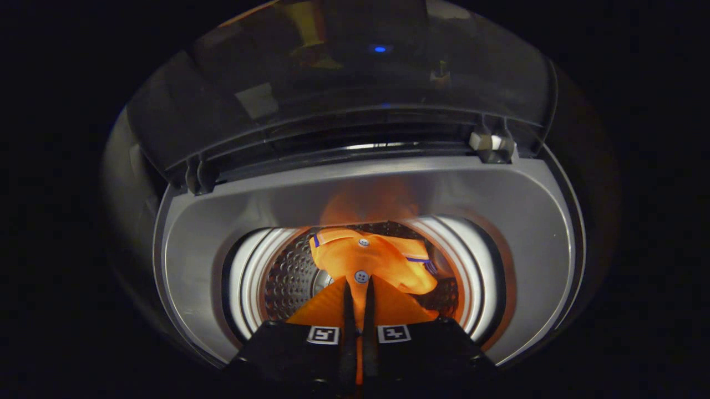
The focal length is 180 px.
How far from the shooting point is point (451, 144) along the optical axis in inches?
4.36

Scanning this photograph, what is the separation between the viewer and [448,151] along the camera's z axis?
0.108m

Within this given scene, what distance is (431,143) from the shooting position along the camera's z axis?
11.3 centimetres
